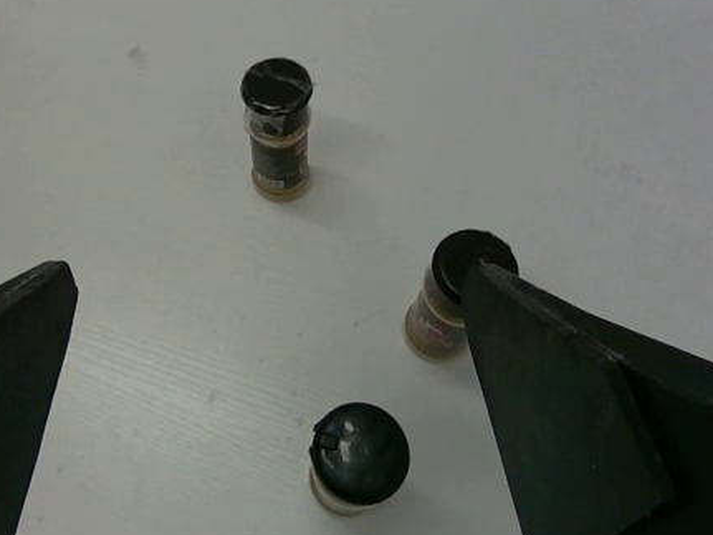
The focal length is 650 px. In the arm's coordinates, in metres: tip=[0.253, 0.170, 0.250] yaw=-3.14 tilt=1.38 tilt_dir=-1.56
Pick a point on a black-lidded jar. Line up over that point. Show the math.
Black-lidded jar: pixel (275, 86)
Going straight down, the gripper lands at: (284, 447)
Gap right in the image ≈ -0.001 m
Gap up in the image ≈ 0.173 m
Image right, in the arm's axes = (cos(yaw), sin(yaw)) = (cos(-3.14), sin(-3.14)) = (-1.000, -0.002)
Image up, in the arm's axes = (-sin(yaw), cos(yaw)) = (0.002, -1.000)
Move = gap right × image right + gap up × image up = -0.001 × (-1.000, -0.002) + 0.173 × (0.002, -1.000) = (0.001, -0.173) m
Goal = tip + move = (0.253, 0.170) + (0.001, -0.173) = (0.254, -0.003) m
Length of the move = √(0.001² + (-0.173)²) = 0.173 m
Lined up before moving (within 0.02 m)? 0.173 ≥ 0.02, so no
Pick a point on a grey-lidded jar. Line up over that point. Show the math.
Grey-lidded jar: pixel (437, 335)
Going straight down, the gripper lands at: (284, 447)
Gap right in the image ≈ 0.085 m
Gap up in the image ≈ 0.051 m
Image right, in the arm's axes = (cos(yaw), sin(yaw)) = (cos(-3.14), sin(-3.14)) = (-1.000, -0.002)
Image up, in the arm's axes = (-sin(yaw), cos(yaw)) = (0.002, -1.000)
Move = gap right × image right + gap up × image up = 0.085 × (-1.000, -0.002) + 0.051 × (0.002, -1.000) = (-0.085, -0.051) m
Goal = tip + move = (0.253, 0.170) + (-0.085, -0.051) = (0.168, 0.119) m
Length of the move = √((-0.085)² + (-0.051)²) = 0.099 m
Lined up before moving (within 0.02 m)? 0.099 ≥ 0.02, so no
